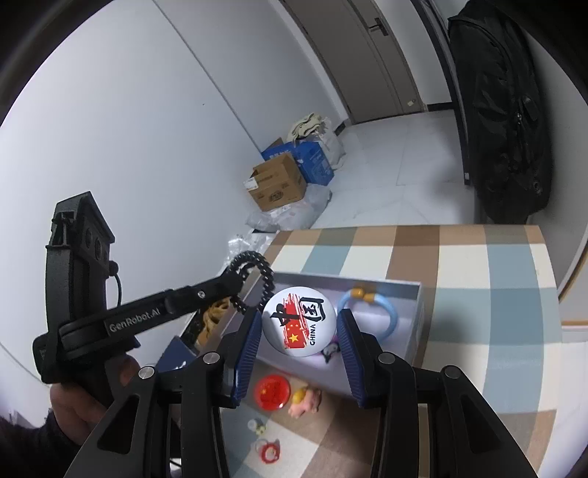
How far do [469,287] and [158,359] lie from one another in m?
1.168

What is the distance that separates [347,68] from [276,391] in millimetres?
2579

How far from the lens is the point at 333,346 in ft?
0.677

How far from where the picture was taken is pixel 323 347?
115 millimetres

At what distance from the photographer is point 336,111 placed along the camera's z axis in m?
2.121

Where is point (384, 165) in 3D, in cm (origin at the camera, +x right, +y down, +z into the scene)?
(53.5, -57.4, 129.2)

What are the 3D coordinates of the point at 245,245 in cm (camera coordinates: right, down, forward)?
(-27.9, -5.4, 113.0)

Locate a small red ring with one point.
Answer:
(269, 450)

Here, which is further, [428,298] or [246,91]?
[246,91]

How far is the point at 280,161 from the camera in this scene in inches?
42.91

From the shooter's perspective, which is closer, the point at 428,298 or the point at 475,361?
the point at 475,361

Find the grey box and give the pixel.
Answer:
(415, 320)

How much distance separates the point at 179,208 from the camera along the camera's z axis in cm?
94.4

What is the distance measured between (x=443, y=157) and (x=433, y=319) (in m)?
1.302

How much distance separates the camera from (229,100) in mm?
1091

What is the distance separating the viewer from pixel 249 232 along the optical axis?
1.259 m

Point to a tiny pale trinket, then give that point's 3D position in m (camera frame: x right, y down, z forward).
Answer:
(257,425), at (-0.045, 0.176, 0.184)

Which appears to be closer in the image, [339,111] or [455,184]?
[455,184]

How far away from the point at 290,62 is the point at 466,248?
215.4 centimetres

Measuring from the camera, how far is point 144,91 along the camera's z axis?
678mm

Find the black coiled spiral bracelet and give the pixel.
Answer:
(257, 279)
